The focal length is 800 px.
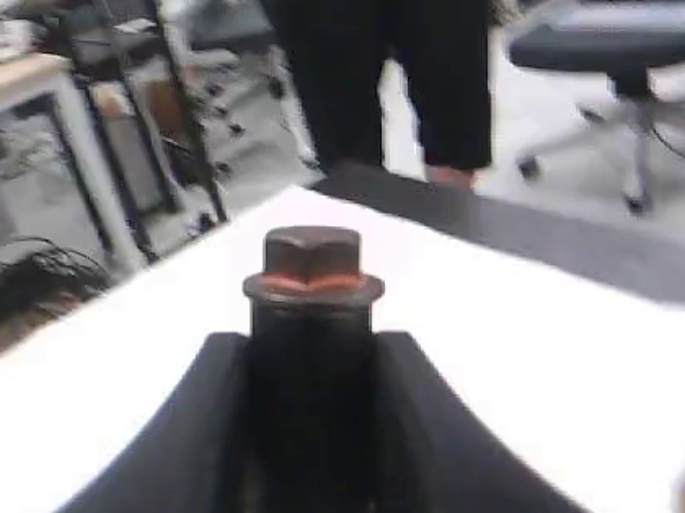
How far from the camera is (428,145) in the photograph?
56.35 inches

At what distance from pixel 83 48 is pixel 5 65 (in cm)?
28.1

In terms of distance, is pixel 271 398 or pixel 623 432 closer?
pixel 271 398

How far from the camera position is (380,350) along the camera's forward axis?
0.11m

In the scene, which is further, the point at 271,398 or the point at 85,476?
the point at 85,476

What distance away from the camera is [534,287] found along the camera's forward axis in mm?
600

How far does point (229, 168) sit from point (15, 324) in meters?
1.09

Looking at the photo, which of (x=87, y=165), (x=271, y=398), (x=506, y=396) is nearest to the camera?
(x=271, y=398)

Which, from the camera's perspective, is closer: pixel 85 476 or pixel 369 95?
pixel 85 476

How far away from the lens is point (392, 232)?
2.358 feet

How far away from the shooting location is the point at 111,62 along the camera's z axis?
2.01m

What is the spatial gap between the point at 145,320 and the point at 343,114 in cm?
75.1

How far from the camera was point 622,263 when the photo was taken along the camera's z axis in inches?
23.70

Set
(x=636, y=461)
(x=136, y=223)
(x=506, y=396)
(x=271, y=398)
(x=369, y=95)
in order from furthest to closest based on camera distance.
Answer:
(x=136, y=223), (x=369, y=95), (x=506, y=396), (x=636, y=461), (x=271, y=398)

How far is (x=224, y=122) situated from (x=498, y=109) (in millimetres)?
1105

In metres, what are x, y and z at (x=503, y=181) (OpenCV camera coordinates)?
(0.438, -0.206, 2.194)

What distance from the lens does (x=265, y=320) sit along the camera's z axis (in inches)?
4.27

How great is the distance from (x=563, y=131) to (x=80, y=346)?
1954 mm

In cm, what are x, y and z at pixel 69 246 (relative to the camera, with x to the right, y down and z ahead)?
(-87.2, -3.1, 253.6)

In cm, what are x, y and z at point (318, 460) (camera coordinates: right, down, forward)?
(-0.3, 2.7, 10.9)

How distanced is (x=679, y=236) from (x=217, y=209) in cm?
125.3

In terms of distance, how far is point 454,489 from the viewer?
80 mm

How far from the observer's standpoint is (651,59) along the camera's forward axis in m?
1.68
